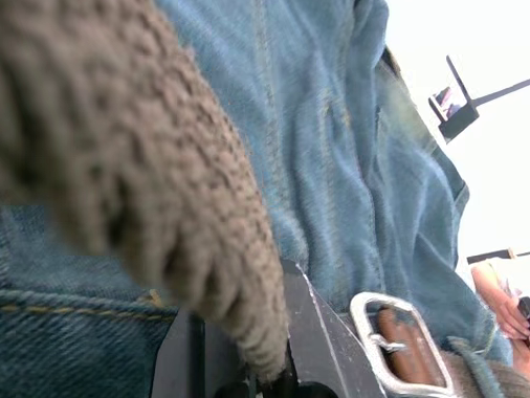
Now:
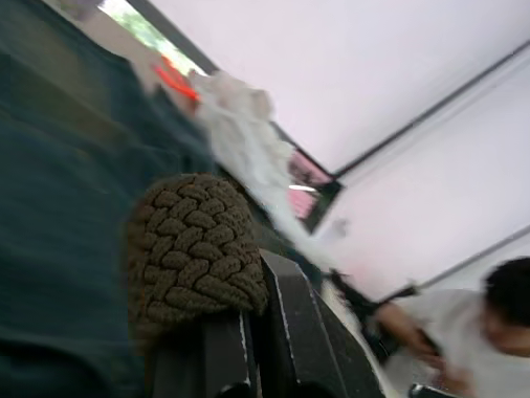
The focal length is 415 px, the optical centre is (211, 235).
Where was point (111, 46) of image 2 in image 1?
out of view
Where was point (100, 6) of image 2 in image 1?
out of view
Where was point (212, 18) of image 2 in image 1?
out of view
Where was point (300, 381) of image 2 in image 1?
on the gripper
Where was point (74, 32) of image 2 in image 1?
out of view
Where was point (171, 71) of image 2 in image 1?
out of view
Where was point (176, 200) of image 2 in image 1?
on the gripper
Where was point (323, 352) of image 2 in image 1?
on the gripper
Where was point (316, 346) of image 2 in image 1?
on the gripper
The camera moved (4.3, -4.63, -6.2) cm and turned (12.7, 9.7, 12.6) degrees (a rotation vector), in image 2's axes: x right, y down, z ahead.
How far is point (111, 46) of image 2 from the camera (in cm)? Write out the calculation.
In image 1: out of view, so can't triangulate
Depth by eye ≈ 50.3 cm
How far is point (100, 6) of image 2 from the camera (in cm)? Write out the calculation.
In image 1: out of view, so can't triangulate
Depth by eye ≈ 43.7 cm
